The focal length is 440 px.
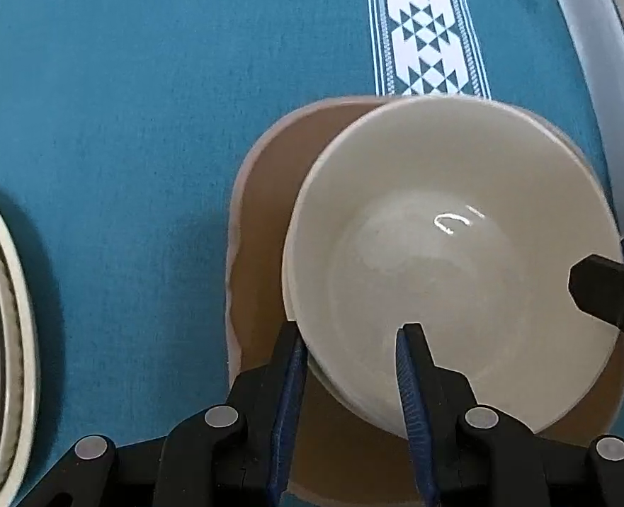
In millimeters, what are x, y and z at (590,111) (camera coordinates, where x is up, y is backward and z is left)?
(84, -210, -165)

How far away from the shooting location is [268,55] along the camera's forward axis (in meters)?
0.21

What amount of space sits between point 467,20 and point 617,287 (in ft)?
0.63

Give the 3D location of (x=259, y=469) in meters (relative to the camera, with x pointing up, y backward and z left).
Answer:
(-0.037, -0.068, 0.009)

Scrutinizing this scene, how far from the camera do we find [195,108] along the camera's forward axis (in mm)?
202

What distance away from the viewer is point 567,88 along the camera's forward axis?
0.21 metres

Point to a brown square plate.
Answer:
(267,231)

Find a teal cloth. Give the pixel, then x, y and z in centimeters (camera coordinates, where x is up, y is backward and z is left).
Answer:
[125, 89], at (8.5, -20.4, 10.0)

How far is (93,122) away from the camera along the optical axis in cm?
19.8

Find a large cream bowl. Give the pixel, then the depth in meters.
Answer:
(451,252), 0.145 meters

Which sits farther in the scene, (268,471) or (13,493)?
(13,493)

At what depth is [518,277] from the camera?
0.14 metres

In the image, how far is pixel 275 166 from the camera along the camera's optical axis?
0.15m

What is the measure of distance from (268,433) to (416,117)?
95 millimetres

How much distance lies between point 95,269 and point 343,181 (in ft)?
0.41

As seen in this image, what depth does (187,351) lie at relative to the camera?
17.4 centimetres

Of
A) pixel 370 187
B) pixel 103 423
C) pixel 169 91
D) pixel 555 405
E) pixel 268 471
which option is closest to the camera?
pixel 268 471

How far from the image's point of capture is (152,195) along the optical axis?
190 millimetres

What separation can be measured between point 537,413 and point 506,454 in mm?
62

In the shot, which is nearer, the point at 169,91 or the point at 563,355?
the point at 563,355
